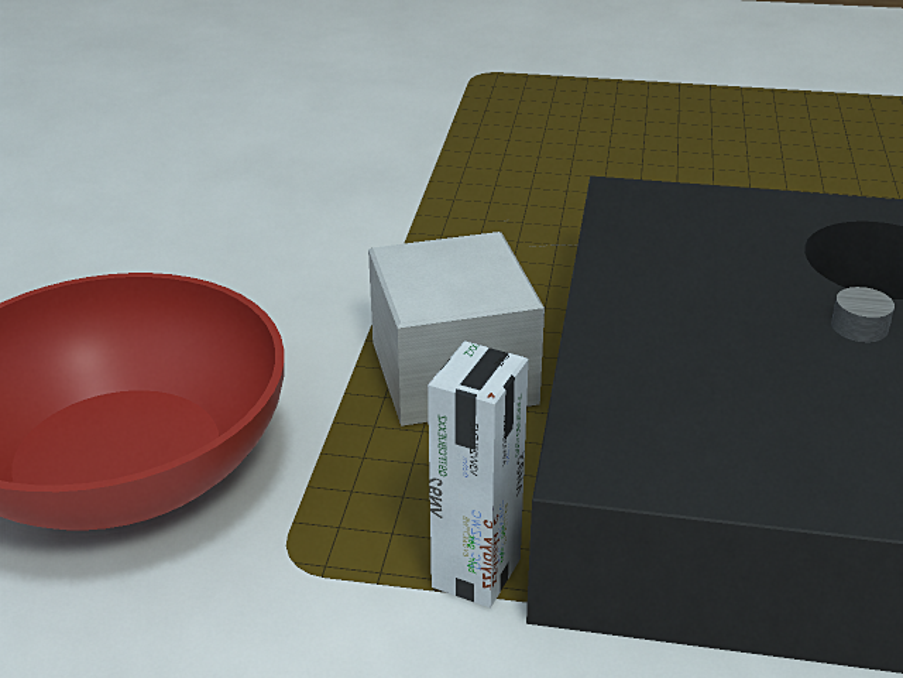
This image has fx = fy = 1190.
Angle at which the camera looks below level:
35 degrees
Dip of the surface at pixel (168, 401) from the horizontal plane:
1 degree
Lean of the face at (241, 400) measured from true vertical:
45 degrees
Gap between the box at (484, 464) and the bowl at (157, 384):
6.1 cm
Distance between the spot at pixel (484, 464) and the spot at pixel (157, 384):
15.6 cm
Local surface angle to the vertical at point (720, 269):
90 degrees
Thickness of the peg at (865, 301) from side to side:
1.7 cm
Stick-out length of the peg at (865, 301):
0.9 cm
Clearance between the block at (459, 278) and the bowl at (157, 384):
3.6 cm
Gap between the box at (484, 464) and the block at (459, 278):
5.7 cm
